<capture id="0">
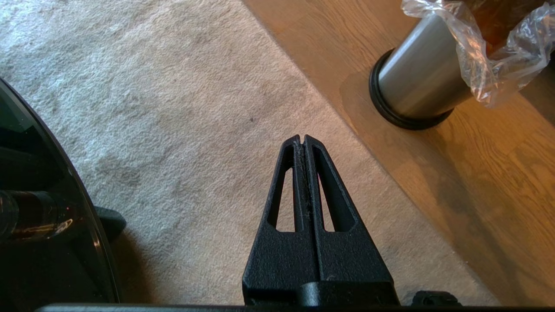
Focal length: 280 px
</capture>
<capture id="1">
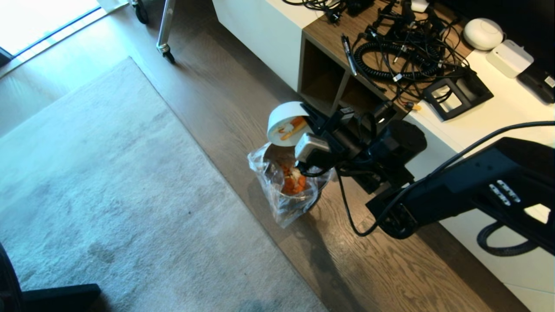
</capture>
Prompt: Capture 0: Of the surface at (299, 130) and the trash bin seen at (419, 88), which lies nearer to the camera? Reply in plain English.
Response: It's the trash bin seen at (419, 88).

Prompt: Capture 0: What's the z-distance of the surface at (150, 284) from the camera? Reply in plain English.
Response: About 65.2 cm from the camera.

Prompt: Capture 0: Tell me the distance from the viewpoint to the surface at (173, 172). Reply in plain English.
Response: Looks like 69.7 cm.

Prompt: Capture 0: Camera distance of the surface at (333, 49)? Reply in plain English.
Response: Approximately 77.3 cm.

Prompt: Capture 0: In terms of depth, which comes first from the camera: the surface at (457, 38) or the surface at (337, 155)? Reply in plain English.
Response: That's the surface at (457, 38).

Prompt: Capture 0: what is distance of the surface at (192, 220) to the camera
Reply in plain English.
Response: The surface at (192, 220) sits about 67.7 cm away.

